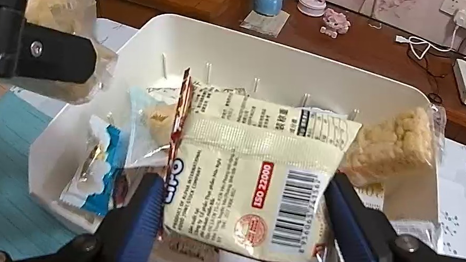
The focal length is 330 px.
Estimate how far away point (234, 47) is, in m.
0.36
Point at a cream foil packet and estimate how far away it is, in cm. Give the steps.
Pixel: (260, 180)
Edge pixels: (176, 151), (322, 195)
Span in pixels = √((322 − 176)² + (195 − 151)²) = 152 px
Physical span ≈ 5.6 cm
Distance from the camera = focal length × physical span / span in pixels = 330 × 5.6 / 152 = 12.2 cm
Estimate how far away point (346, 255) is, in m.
0.09
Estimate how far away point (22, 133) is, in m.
0.32
